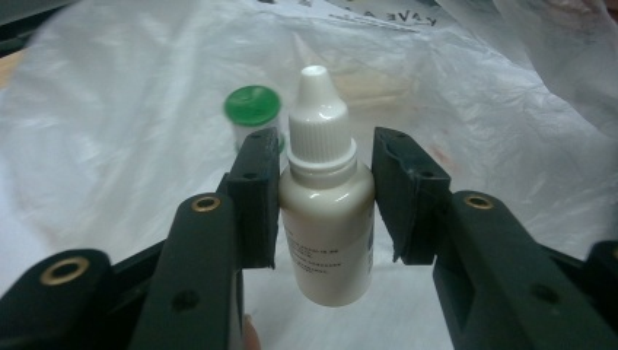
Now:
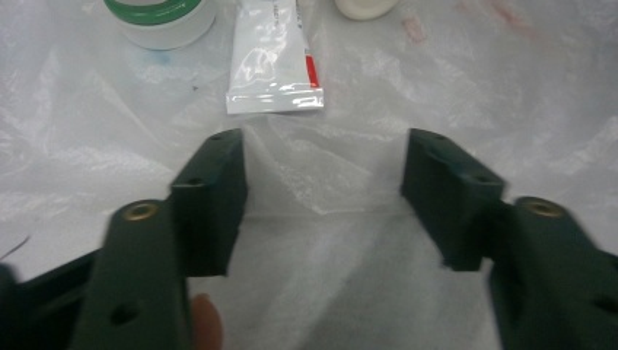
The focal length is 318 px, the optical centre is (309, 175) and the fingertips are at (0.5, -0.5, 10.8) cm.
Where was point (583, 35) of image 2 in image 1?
[482, 169]
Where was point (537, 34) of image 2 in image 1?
[457, 167]
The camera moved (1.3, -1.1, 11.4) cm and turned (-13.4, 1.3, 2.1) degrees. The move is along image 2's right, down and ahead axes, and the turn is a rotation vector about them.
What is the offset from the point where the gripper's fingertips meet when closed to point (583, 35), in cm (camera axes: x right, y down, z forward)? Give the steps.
Same point in image 1: (482, 169)
Lens distortion: small
Without the rotation = (482, 169) rotated by (13.4, -1.3, -2.1) degrees = (477, 87)
Shift in x = 477 - 583 = -106 px
Pixels from centre = 477 - 309 = 168 px
Depth = (focal length * move right - pixels from centre * move ahead) / shift = (318 * 1.3 - 168 * 11.4) / (-106) = (413.4 - 1915.2) / (-106) = -1501.8 / (-106) = 14.2 cm
Right of the camera ~ 12.4 cm
Down from the camera ~ -6.3 cm
From the fingertips = (right, down, depth) - fingertips = (12.4, -6.3, 14.2) - (0.5, -0.5, 10.8) = (11.9, -5.8, 3.4) cm
Would closing now pinch that exact spot? no
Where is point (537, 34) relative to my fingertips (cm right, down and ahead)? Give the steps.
Same point in image 1: (457, 167)
Lens distortion: small
Without the rotation = (457, 167) rotated by (13.4, -1.3, -2.1) degrees = (452, 86)
Shift in x = 452 - 537 = -85 px
Pixels from centre = 452 - 309 = 143 px
Depth = (focal length * move right - pixels from centre * move ahead) / shift = (318 * 1.3 - 143 * 11.4) / (-85) = (413.4 - 1630.2) / (-85) = -1216.8 / (-85) = 14.3 cm
Right of the camera = (x - centre x) * depth / focal length = (537 - 309) * 14.3 / 318 = 10.3 cm
Down from the camera = (y - centre y) * depth / focal length = (34 - 175) * 14.3 / 318 = -6.3 cm
From the fingertips = (right, down, depth) - fingertips = (10.3, -6.3, 14.3) - (0.5, -0.5, 10.8) = (9.8, -5.8, 3.5) cm
Would closing now pinch that exact spot? no
